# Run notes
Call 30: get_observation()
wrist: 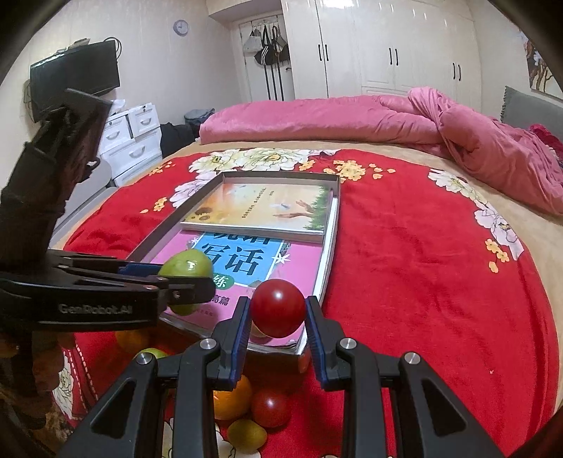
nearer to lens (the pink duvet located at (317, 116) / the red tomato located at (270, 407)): The red tomato
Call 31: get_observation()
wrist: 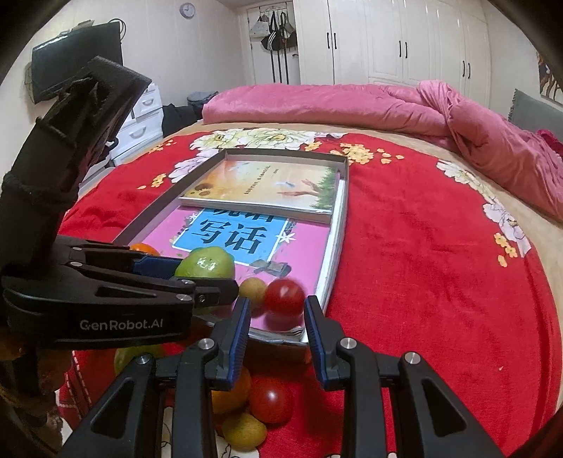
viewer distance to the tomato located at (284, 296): 11.2 centimeters
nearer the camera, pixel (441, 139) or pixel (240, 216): Pixel (240, 216)
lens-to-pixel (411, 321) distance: 14.0 centimeters
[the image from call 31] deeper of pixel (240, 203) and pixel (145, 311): Pixel (240, 203)
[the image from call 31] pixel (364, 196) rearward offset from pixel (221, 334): 18.3 centimeters
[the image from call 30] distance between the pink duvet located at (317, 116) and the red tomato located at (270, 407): 77.1 centimeters
